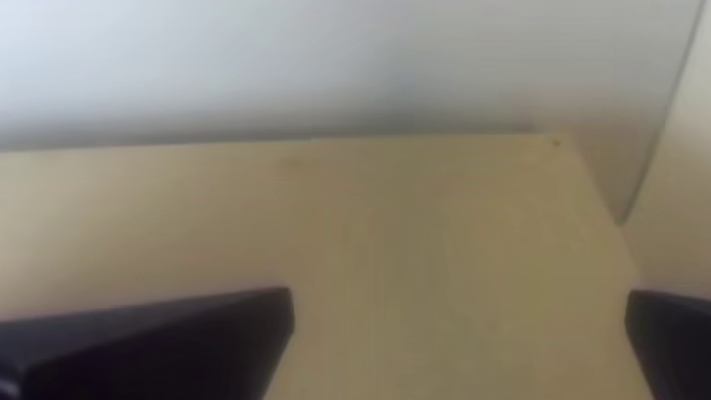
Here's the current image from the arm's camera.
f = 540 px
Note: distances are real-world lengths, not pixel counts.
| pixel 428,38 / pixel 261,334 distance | 0.670 meters |
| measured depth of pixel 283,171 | 0.551 meters |
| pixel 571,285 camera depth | 0.434 meters |
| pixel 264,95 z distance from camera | 0.770 meters |
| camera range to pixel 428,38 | 0.711 meters |
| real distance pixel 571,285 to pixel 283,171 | 0.299 meters |
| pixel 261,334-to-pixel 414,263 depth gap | 0.364 meters |
